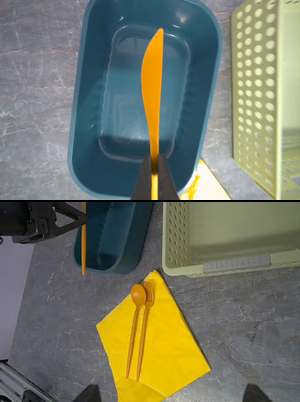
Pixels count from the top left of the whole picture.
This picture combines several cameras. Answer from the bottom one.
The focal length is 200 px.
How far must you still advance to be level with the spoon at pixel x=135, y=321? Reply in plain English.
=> Roughly 26.1 cm.
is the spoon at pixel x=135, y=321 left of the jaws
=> Yes
